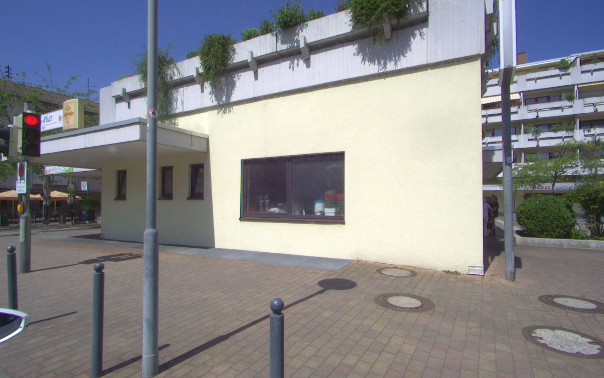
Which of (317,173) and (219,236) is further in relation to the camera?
(219,236)

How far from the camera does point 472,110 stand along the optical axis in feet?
18.8

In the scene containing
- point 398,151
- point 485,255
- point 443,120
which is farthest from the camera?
point 398,151

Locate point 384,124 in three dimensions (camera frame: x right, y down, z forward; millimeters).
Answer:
(1729, -1422, 6502)

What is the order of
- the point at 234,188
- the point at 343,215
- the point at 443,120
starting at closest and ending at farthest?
the point at 443,120 < the point at 343,215 < the point at 234,188

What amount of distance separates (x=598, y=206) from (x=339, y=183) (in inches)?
348

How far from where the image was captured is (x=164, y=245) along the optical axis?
30.1ft

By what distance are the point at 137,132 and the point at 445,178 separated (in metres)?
6.70

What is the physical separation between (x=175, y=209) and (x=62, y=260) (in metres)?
3.03

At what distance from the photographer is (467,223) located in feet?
18.8

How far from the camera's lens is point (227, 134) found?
28.0 feet

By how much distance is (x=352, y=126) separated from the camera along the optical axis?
6813 mm

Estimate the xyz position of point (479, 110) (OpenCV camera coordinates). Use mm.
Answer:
(3261, -1488, 5671)

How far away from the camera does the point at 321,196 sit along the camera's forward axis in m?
7.30

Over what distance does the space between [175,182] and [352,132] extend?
5.74 m

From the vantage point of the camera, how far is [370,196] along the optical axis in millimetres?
6607

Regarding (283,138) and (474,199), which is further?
(283,138)

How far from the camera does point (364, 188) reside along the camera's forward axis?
6.65m

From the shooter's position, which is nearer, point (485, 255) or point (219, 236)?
point (485, 255)

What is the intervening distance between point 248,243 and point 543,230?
9387mm

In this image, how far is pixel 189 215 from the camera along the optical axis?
29.4 ft

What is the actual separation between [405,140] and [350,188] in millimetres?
1473

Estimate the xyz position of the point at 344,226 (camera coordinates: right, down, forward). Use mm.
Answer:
(947, 671, 6850)
